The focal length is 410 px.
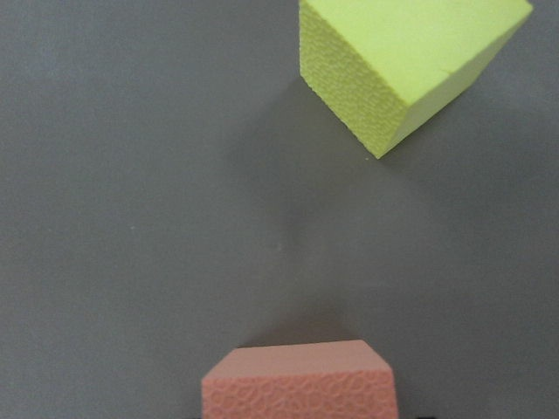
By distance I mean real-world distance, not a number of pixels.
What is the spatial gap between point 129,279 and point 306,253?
0.09 m

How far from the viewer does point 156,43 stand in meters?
0.22

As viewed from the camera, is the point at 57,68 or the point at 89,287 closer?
the point at 89,287

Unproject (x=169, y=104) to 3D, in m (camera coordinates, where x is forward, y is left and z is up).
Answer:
(0.215, 0.059, 0.057)

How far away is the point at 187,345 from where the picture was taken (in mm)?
195

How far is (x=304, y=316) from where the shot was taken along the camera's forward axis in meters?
0.19

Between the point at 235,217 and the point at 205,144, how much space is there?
42mm

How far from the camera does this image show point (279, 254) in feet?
0.66

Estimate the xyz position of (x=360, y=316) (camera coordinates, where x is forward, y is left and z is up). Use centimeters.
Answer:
(19.3, -3.9, -5.0)

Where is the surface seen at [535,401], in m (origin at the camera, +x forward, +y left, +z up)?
(0.184, -0.117, -0.088)

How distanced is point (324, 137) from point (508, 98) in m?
0.10

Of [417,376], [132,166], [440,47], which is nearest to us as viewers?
[440,47]

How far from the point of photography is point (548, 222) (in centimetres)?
19.7

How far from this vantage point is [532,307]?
19.1 cm

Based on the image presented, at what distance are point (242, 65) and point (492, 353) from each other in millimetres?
189

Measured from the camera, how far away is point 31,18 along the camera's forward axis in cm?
22.8

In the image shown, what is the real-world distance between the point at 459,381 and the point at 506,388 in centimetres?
2.1

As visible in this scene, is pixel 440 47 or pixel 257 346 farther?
pixel 257 346

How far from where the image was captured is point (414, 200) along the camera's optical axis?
7.93 inches

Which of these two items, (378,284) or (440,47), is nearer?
(440,47)

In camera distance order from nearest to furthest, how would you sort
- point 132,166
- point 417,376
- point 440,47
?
point 440,47, point 417,376, point 132,166

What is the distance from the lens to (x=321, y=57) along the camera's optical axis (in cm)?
17.6

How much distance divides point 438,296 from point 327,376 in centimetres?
9.0
